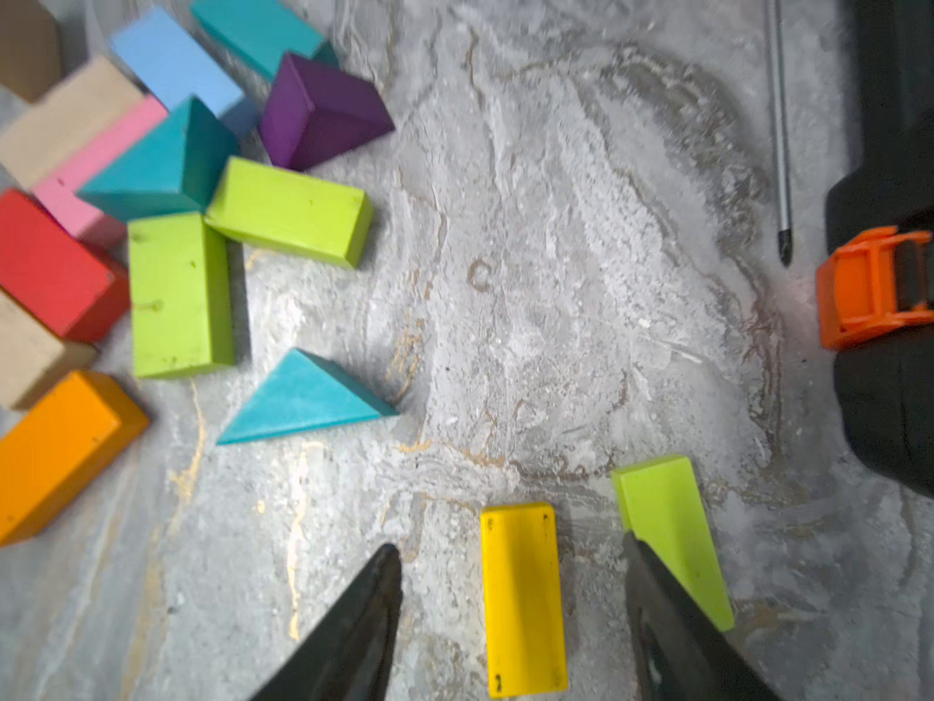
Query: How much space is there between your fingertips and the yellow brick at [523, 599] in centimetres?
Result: About 6.2 cm.
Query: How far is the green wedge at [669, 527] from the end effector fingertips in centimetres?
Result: About 8.4 cm.
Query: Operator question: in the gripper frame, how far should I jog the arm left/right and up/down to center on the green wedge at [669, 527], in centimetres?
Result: Right: 5.9 cm / down: 4.0 cm.
